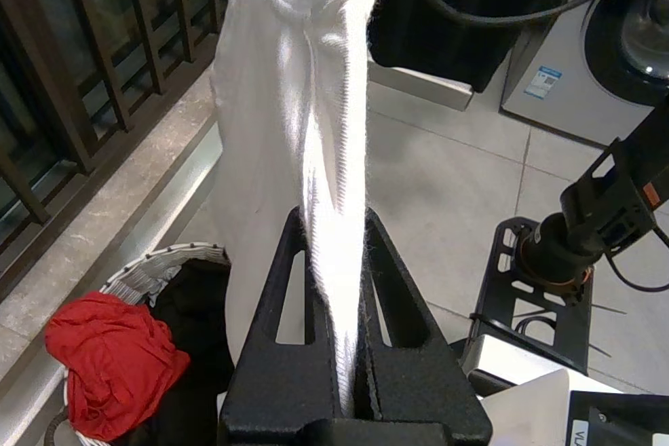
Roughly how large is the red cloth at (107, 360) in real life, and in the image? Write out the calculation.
True size ≈ 21.6 cm
Edges: (68, 304), (148, 417)
Size in the image = sqrt((148 - 68)^2 + (417 - 304)^2) = 138 px
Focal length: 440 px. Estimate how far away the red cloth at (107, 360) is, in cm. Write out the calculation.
Depth = focal length * true size / size in the image = 440 * 21.6 / 138 = 68.9 cm
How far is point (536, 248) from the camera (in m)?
0.65
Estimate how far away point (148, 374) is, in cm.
68.1
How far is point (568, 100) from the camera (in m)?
1.52
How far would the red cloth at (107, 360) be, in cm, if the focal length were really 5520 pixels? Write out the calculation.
Depth = focal length * true size / size in the image = 5520 * 21.6 / 138 = 864.0 cm
